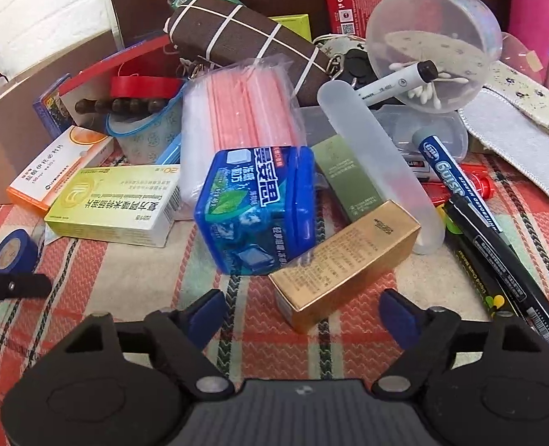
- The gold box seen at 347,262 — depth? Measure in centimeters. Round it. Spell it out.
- Fourteen centimetres
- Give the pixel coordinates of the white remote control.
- No white remote control in view
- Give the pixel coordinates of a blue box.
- 255,207
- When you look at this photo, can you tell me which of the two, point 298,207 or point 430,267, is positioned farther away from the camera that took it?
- Point 430,267
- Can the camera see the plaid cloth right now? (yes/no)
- Yes
